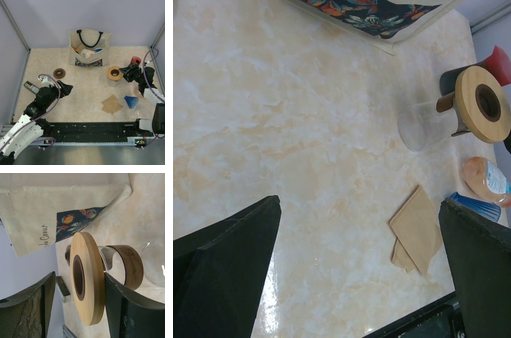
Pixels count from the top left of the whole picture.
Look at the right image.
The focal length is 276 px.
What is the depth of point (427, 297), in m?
0.461
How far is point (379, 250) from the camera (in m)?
0.411
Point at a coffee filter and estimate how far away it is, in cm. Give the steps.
Pixel: (419, 229)
Edge pixels: (412, 193), (417, 271)
Span in the image = √((417 − 412)² + (271 − 193)²) = 78 px
Actual span ≈ 13.0 cm
Distance = focal length × actual span ÷ span in the image = 276 × 13.0 ÷ 78 = 46.0 cm
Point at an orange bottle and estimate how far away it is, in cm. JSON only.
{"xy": [488, 182], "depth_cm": 58.8}
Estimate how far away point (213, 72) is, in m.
0.301
